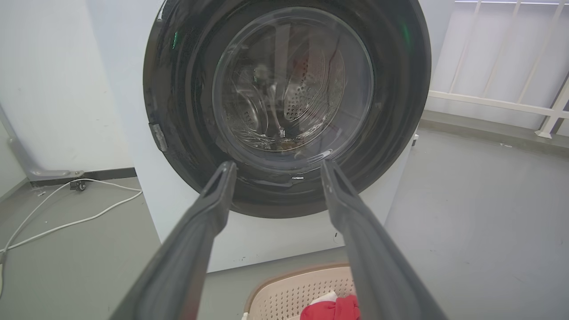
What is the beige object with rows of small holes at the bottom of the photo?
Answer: It is a laundry basket.
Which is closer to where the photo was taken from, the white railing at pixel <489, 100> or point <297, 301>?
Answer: point <297, 301>
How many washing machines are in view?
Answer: Just one.
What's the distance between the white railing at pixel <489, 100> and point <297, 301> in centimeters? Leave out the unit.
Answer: 172.0
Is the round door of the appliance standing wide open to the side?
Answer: No, the round door is closed.
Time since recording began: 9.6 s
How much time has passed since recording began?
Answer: 9.6 seconds have passed since recording began.
